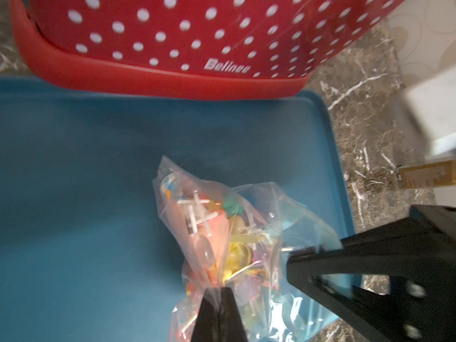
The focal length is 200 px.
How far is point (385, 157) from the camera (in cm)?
37.4
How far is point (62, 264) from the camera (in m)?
0.14
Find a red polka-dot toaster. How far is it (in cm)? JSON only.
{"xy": [180, 35], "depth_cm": 12.7}
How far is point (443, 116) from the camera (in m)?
0.08
